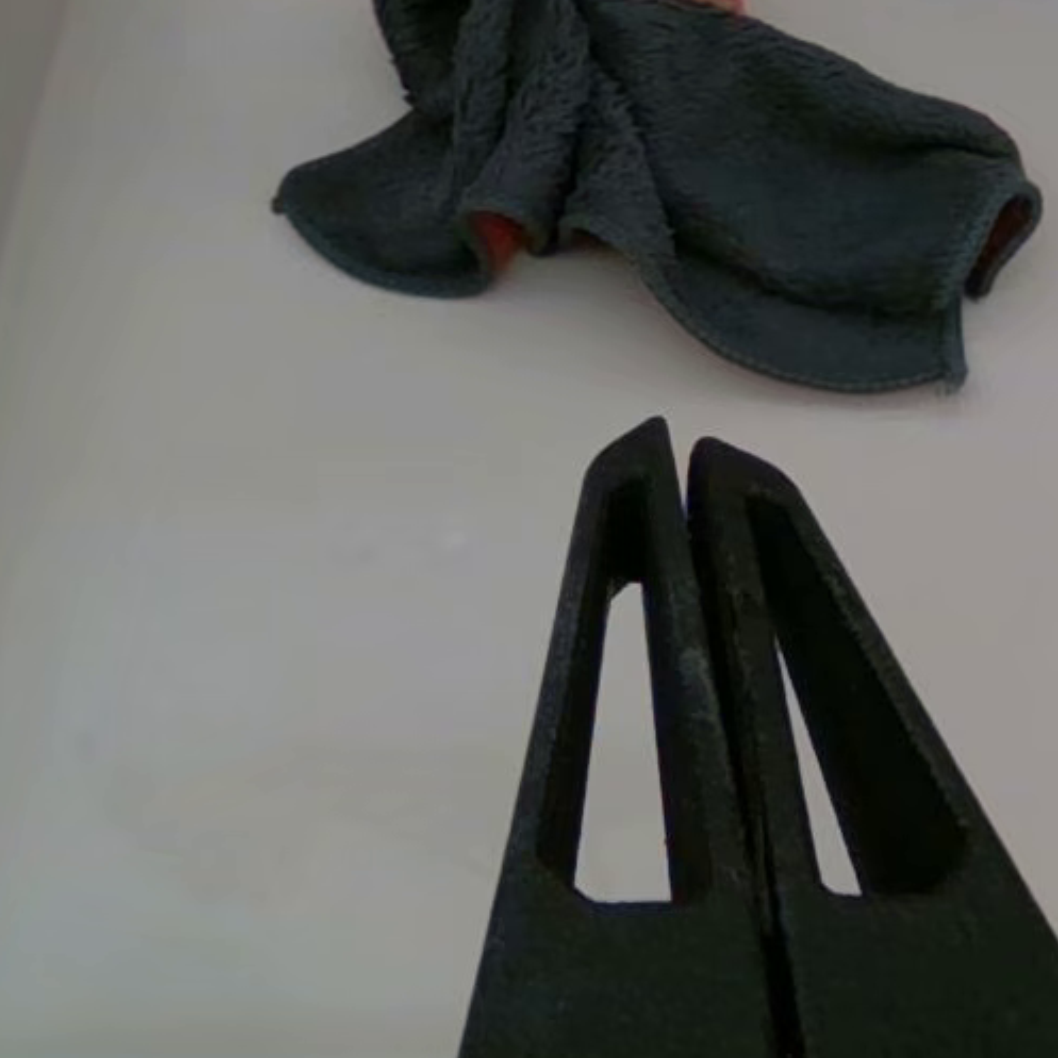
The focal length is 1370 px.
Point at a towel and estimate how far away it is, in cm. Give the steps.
Pixel: (675, 145)
Opposite edges: (375, 18), (972, 299)
Apparent size = sqrt((972 - 375)^2 + (299 - 18)^2) = 660 px
Actual size ≈ 16.5 cm
Distance from the camera = focal length * actual size / apparent size = 1370 * 16.5 / 660 = 34.2 cm
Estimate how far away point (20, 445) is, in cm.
31.7
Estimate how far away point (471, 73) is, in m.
0.312
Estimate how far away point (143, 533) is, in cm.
30.4
